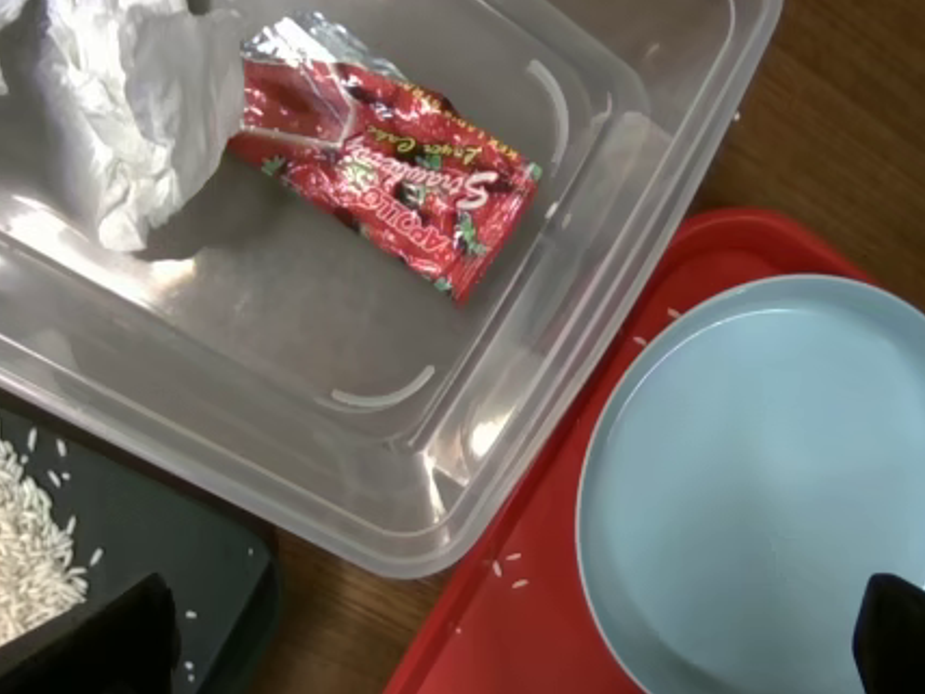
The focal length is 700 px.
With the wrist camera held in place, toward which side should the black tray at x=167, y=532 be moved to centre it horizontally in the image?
right

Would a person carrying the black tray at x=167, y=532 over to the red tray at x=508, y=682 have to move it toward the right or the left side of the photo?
right

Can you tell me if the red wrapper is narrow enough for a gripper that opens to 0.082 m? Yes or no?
Yes

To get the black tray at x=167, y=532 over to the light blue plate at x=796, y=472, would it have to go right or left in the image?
right

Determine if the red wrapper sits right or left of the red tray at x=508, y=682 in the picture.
left

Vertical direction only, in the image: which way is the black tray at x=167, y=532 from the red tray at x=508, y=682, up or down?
up

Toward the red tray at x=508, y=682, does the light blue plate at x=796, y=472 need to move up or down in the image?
down

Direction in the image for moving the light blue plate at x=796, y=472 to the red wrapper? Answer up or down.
up

